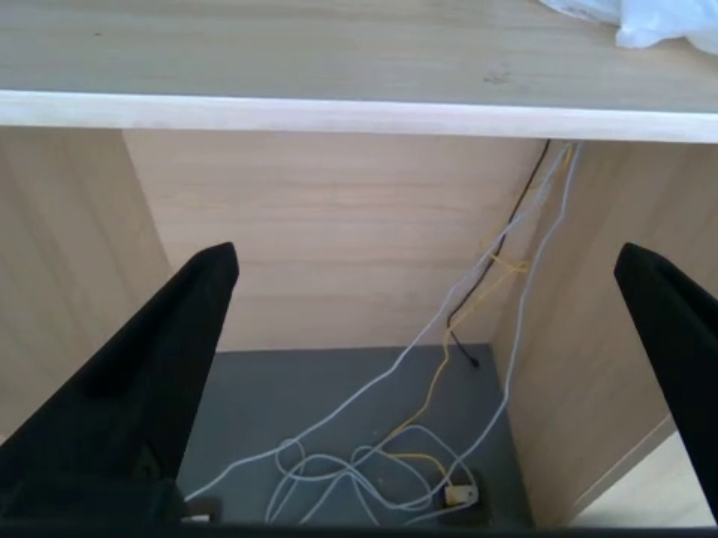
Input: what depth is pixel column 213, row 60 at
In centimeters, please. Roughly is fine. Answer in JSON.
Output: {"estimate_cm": 31}
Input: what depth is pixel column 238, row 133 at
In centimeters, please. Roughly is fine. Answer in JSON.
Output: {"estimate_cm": 90}
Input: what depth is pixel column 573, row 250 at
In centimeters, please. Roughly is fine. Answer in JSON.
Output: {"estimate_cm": 92}
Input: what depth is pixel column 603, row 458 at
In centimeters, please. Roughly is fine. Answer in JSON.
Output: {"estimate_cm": 83}
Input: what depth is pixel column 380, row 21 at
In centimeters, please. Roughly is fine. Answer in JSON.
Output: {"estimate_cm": 35}
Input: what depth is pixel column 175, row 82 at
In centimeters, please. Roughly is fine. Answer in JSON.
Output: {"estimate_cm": 29}
